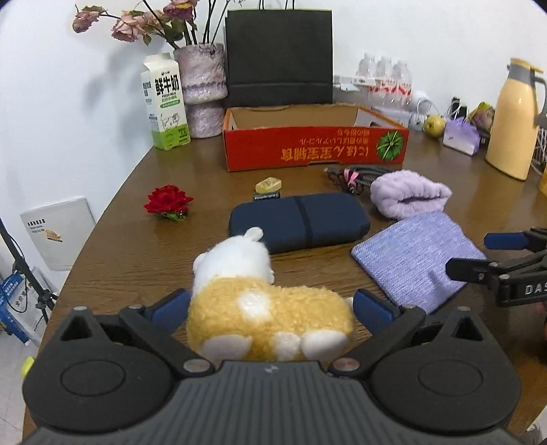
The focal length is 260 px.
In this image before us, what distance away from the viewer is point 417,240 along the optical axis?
220mm

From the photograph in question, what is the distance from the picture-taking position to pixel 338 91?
1.871 feet

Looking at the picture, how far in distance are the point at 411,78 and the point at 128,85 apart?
0.849 m

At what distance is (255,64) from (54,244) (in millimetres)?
1025

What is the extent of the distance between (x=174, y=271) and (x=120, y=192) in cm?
24.3

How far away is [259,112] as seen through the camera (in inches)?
21.63

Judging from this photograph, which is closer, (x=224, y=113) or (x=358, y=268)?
(x=358, y=268)

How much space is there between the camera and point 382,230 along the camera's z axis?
263mm

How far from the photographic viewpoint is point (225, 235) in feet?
0.889

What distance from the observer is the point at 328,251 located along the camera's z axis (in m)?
0.240

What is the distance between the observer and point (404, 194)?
254 mm

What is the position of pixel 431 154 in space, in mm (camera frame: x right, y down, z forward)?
(367, -169, 485)

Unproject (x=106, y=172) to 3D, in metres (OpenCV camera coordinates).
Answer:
(-0.540, -0.182, 0.692)

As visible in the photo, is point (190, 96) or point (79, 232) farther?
point (79, 232)

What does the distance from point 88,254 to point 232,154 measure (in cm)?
25.4

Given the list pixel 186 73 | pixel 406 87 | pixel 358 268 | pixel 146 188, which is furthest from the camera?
pixel 406 87

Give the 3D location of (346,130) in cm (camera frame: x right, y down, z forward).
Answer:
(11.9, -15.6, 37.6)

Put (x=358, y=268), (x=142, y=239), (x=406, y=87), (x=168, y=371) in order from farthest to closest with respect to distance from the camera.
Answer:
(x=406, y=87) > (x=142, y=239) > (x=358, y=268) > (x=168, y=371)

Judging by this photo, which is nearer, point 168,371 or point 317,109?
point 168,371

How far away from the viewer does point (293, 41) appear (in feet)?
1.570

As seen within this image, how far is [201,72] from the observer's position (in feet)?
1.580

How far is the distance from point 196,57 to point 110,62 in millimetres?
308

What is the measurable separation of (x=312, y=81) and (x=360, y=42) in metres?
0.257
